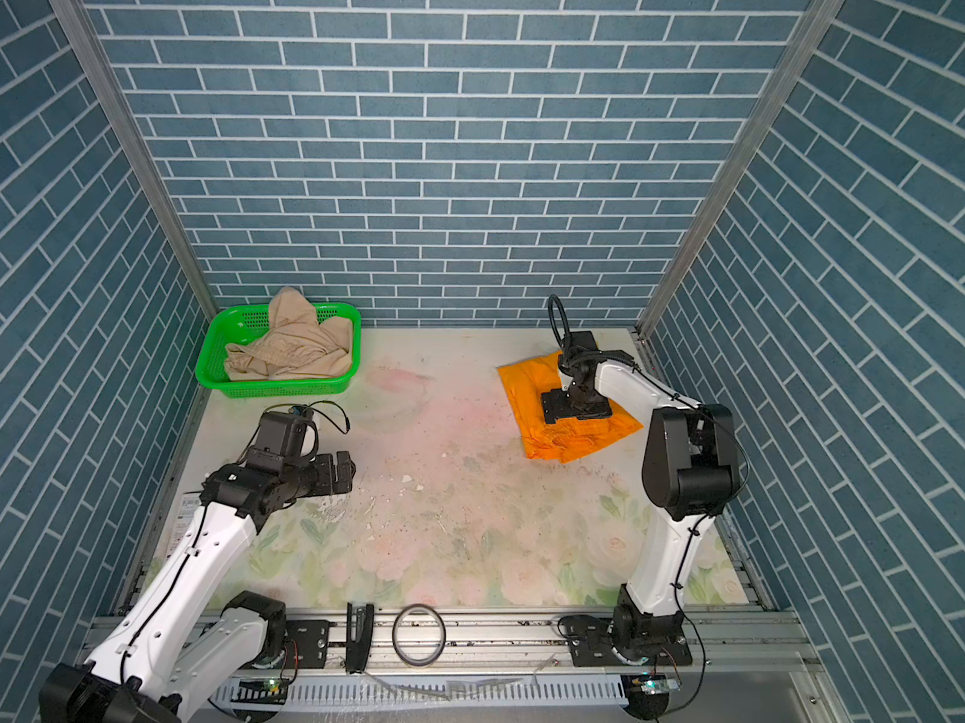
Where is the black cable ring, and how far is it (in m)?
(414, 607), 0.782 m
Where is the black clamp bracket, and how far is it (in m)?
(361, 617), 0.762 m
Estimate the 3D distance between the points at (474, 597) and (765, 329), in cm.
74.6
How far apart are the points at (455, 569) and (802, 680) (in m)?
0.586
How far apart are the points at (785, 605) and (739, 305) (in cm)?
57.1
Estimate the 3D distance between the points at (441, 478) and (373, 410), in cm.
24.0
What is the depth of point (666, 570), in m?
0.604
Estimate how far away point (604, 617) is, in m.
0.773
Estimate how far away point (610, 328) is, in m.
1.286
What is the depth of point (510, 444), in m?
1.009
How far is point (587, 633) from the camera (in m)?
0.756
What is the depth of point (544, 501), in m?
0.927
